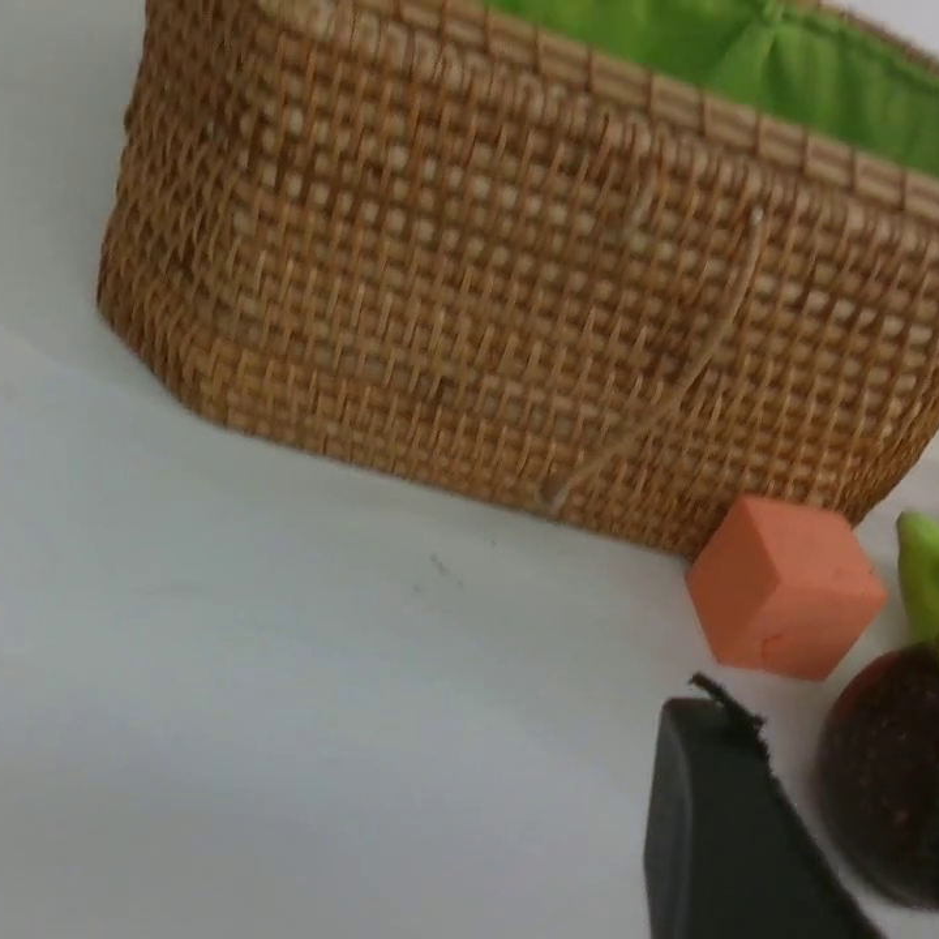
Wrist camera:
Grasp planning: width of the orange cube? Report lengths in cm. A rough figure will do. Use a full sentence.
Side to side, the width of the orange cube is about 5 centimeters.
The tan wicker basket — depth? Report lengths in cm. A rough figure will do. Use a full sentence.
The tan wicker basket has a depth from the camera of 30 centimeters.
